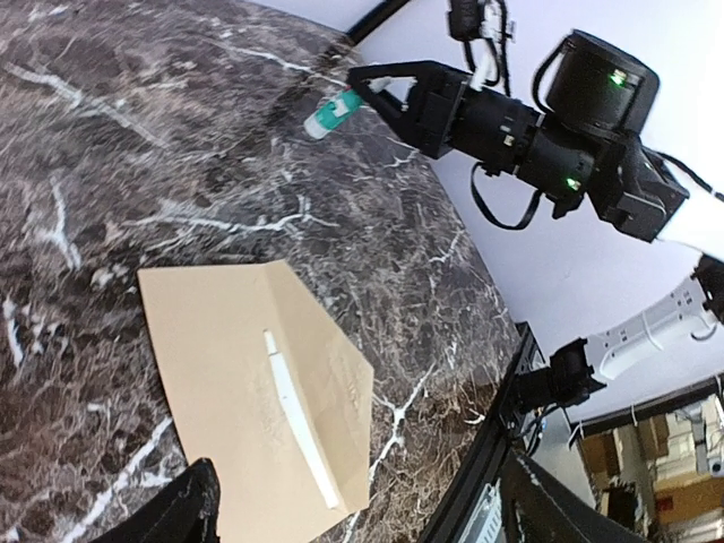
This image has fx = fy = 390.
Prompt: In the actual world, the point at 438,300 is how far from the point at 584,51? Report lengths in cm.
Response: around 37.1cm

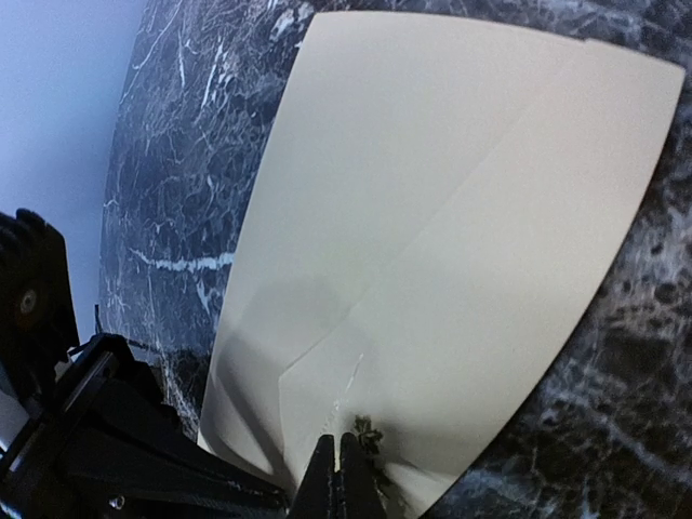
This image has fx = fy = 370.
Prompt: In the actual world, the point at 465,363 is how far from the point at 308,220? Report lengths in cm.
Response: around 6.2cm

